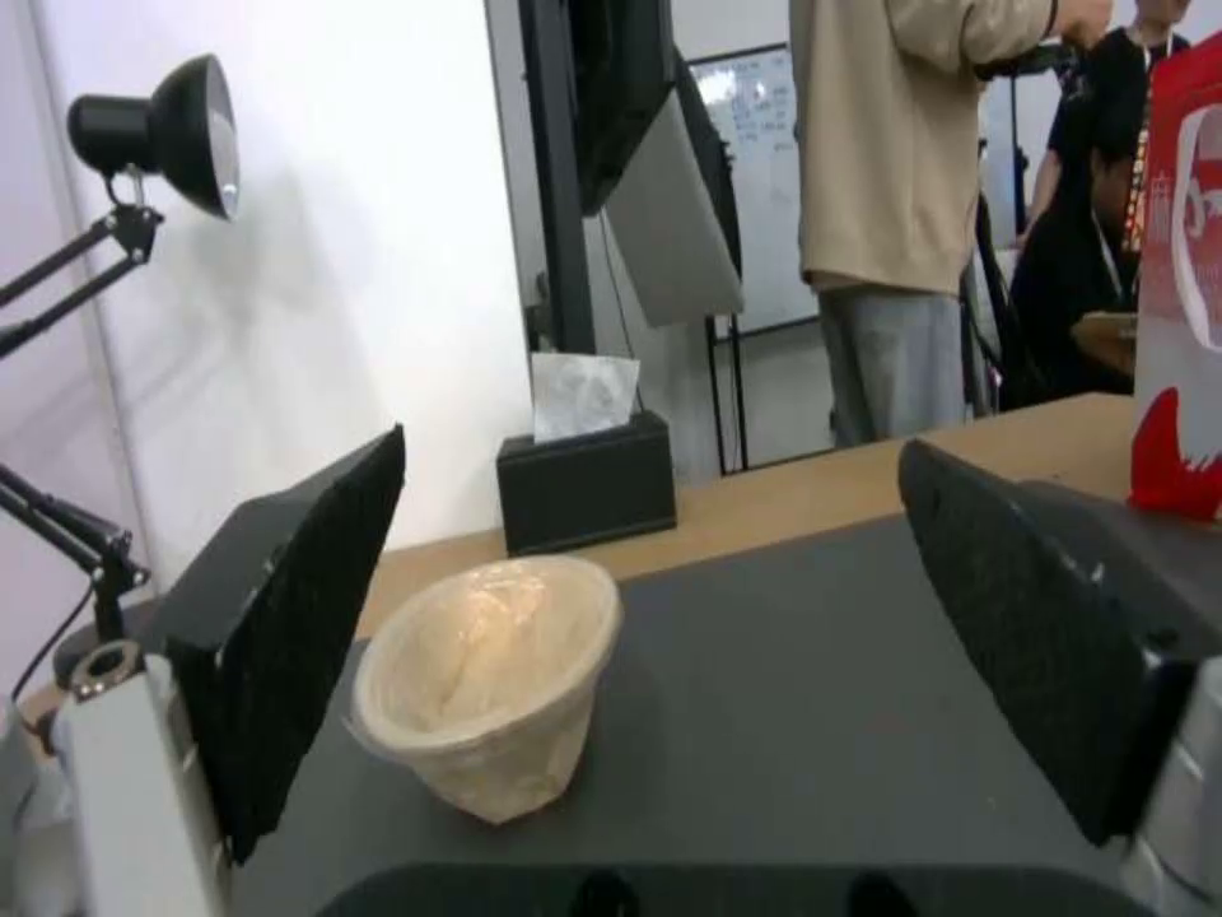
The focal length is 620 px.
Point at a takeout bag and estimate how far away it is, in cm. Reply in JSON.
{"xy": [1178, 443], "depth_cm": 50.0}
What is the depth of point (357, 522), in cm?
10.5
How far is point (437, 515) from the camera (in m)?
0.86
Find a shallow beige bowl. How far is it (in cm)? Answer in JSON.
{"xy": [472, 692], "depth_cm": 40.1}
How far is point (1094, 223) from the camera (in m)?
1.83
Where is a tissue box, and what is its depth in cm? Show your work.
Position in the image: (579, 492)
Endpoints: (501, 502), (671, 468)
Apparent size = √((671 − 501)² + (502 − 468)²) = 173 px
Physical size ≈ 19.6 cm
Depth = focal length × physical size ÷ apparent size = 620 × 19.6 ÷ 173 = 70.2 cm
